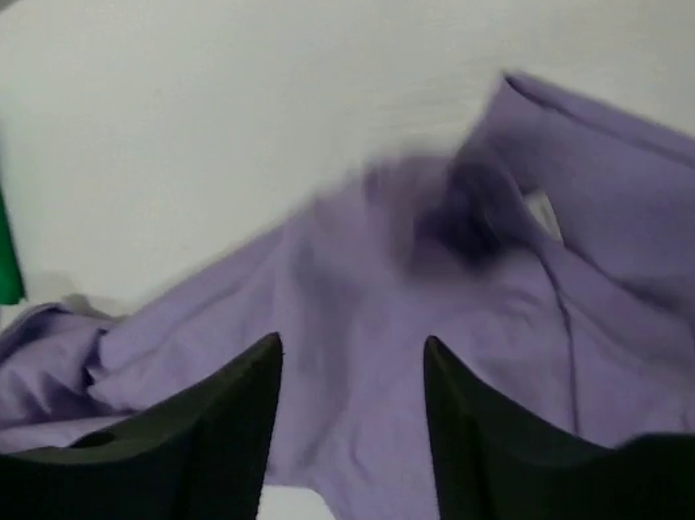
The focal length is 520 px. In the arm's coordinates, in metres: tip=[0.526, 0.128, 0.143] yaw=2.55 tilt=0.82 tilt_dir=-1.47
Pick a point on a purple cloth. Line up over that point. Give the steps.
Purple cloth: pixel (466, 310)
Where the gripper would land: (504, 263)
Error right in the picture: about -0.017 m
Error up in the picture: about -0.026 m
Picture right, in the arm's axes = (cos(yaw), sin(yaw)) = (cos(2.55), sin(2.55)) = (-0.830, 0.558)
Picture up, in the arm's axes = (-sin(yaw), cos(yaw)) = (-0.558, -0.830)
Move = error right * picture right + error up * picture up = -0.017 * (-0.830, 0.558) + (-0.026) * (-0.558, -0.830) = (0.029, 0.012) m
New position = tip + move = (0.526, 0.128) + (0.029, 0.012) = (0.555, 0.140) m
Distance to move = sqrt(0.029^2 + 0.012^2) = 0.031 m
Lined up before the move (within 0.02 m)? 0.031 >= 0.02, so no
